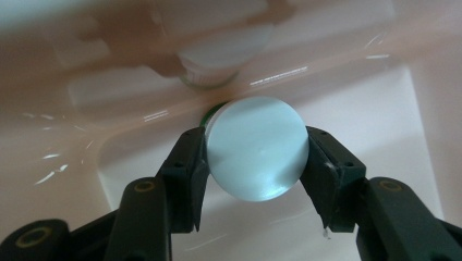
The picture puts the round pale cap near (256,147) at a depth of 8.6 cm.
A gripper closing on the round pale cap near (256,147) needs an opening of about 3.8 cm.
